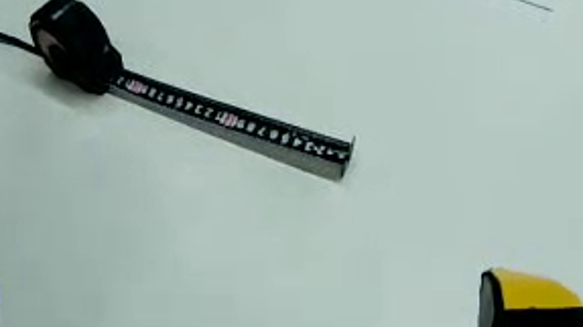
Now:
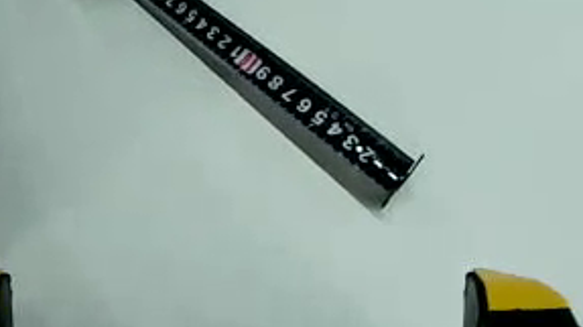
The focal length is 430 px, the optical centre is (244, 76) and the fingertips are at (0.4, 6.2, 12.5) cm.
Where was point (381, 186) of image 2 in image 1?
[338, 164]
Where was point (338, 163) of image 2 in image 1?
[304, 160]
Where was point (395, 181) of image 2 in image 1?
[343, 159]
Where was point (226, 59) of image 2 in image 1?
[214, 123]
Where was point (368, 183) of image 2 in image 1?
[329, 165]
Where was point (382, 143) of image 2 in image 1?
[327, 140]
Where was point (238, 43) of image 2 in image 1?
[218, 110]
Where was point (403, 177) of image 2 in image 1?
[347, 155]
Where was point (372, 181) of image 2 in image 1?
[332, 163]
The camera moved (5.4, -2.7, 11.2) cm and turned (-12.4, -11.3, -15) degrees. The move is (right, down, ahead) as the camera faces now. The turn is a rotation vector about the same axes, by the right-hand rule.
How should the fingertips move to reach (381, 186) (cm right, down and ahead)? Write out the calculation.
In image 1: (338, 164)
Lens distortion: small
Corrected for the turn = (338, 164) rotated by (12.4, 11.3, 15) degrees = (412, 106)
Parallax in y = 106 - 186 = -80 px
Pixels from centre = 106 - 76 = 30 px
Depth = (focal length * move down - pixels from centre * move ahead) / parallax = (430 * (-2.7) - 30 * 11.2) / (-80) = (-1161 - 336) / (-80) = -1497 / (-80) = 18.7 cm
Right of the camera ≈ 6.4 cm
Down from the camera ≈ 5.1 cm
From the fingertips = (right, down, depth) - fingertips = (6.4, 5.1, 18.7) - (0.4, 6.2, 12.5) = (6.0, -1.1, 6.2) cm
Between the fingers? no
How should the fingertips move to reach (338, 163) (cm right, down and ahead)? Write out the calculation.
In image 1: (304, 160)
Lens distortion: small
Corrected for the turn = (304, 160) rotated by (12.4, 11.3, 15) degrees = (378, 92)
Parallax in y = 92 - 163 = -71 px
Pixels from centre = 92 - 76 = 16 px
Depth = (focal length * move down - pixels from centre * move ahead) / parallax = (430 * (-2.7) - 16 * 11.2) / (-71) = (-1161 - 179.2) / (-71) = -1340.2 / (-71) = 18.9 cm
Right of the camera ≈ 4.3 cm
Down from the camera ≈ 4.0 cm
From the fingertips = (right, down, depth) - fingertips = (4.3, 4.0, 18.9) - (0.4, 6.2, 12.5) = (3.9, -2.2, 6.4) cm
Between the fingers? no
